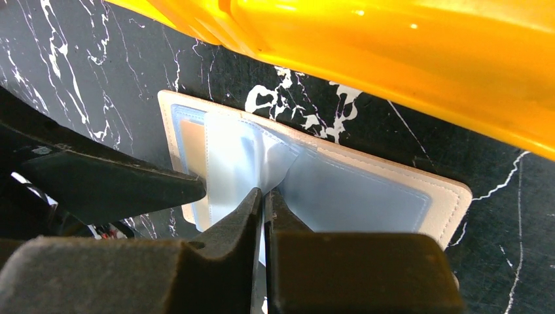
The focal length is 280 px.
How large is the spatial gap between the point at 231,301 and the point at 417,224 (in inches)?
3.21

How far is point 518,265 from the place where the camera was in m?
0.10

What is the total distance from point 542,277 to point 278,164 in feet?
0.35

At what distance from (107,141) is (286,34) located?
24.6cm

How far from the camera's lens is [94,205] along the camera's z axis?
0.520 feet

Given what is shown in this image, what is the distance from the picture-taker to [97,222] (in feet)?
0.55

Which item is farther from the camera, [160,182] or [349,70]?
[160,182]

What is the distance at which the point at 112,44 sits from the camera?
17.6 centimetres

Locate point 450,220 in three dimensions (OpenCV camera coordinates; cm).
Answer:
(6.4, 2.3, 10.5)

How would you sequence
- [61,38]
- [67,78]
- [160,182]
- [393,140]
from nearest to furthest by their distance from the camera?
1. [393,140]
2. [160,182]
3. [61,38]
4. [67,78]

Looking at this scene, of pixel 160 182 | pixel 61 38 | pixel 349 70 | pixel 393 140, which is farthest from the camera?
pixel 61 38

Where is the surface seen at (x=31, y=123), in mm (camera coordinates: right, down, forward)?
(-114, -17, 129)

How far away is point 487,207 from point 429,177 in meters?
0.02

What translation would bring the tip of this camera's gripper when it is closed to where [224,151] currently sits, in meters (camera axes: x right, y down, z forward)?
(-0.021, -0.022, 0.004)

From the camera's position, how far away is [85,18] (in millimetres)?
179

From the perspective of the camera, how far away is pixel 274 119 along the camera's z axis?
132 millimetres

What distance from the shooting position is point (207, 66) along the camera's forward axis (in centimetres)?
14.0

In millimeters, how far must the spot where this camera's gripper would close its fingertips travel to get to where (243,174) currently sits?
15

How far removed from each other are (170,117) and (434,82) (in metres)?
0.15

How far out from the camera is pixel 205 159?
166mm

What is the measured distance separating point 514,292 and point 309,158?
94 mm

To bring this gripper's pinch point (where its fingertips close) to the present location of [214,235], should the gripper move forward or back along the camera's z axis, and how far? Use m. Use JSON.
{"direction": "back", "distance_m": 0.068}

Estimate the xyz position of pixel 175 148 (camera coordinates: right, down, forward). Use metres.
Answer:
(-0.065, -0.007, 0.180)

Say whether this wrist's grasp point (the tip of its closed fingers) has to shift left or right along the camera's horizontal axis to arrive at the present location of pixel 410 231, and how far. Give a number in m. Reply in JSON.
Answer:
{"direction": "right", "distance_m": 0.062}

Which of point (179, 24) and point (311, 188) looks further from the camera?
point (311, 188)

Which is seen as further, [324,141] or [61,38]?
[61,38]

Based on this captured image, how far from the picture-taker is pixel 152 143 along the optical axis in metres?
0.21
